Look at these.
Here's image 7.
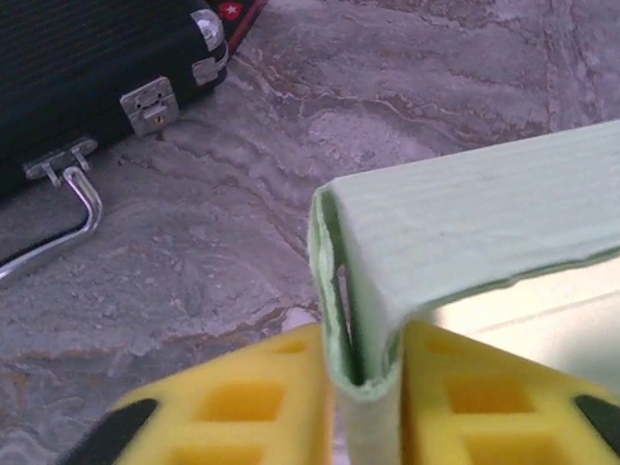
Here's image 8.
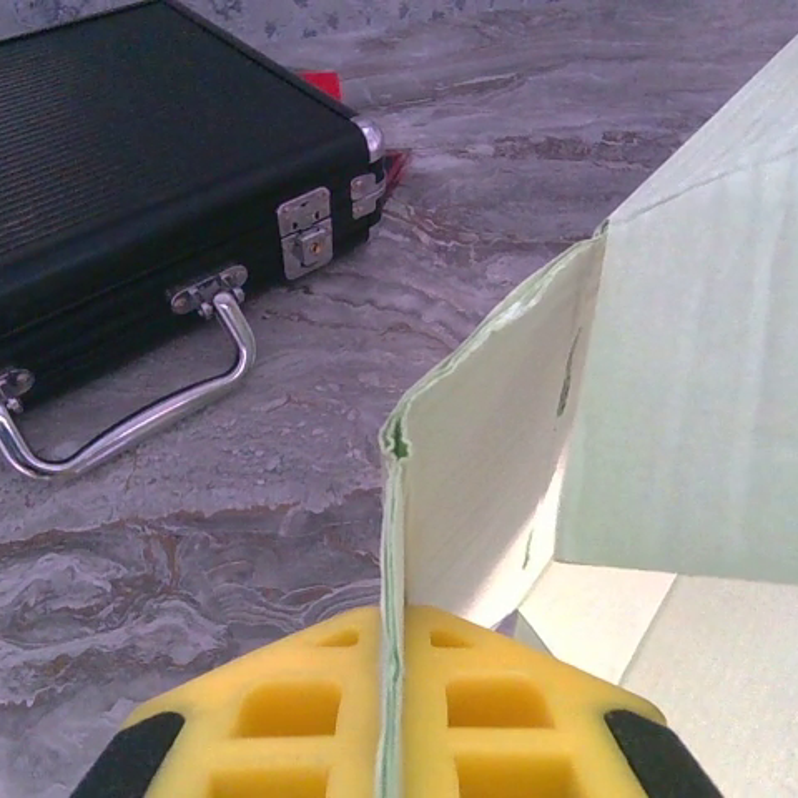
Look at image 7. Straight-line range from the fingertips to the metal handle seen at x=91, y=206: 21.2 cm.
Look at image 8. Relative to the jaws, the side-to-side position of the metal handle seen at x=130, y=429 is 10.0 cm left.
